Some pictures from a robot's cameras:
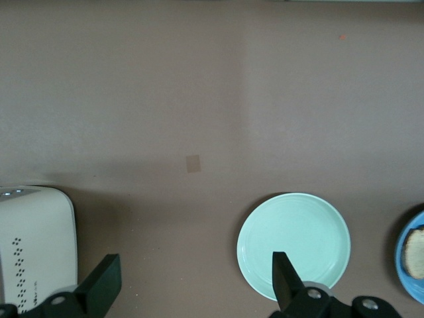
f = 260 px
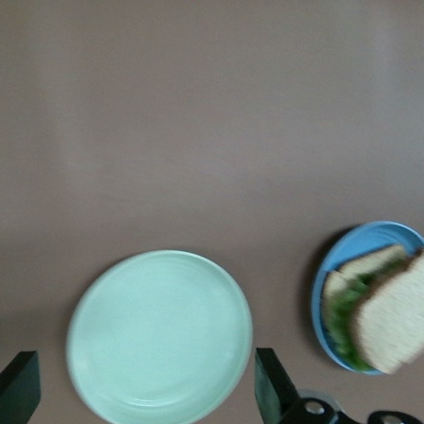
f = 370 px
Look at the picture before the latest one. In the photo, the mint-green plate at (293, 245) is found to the right of the gripper.
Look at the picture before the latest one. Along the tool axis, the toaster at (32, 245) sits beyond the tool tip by 166 mm.
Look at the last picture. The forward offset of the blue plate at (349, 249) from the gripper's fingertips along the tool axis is 304 mm.
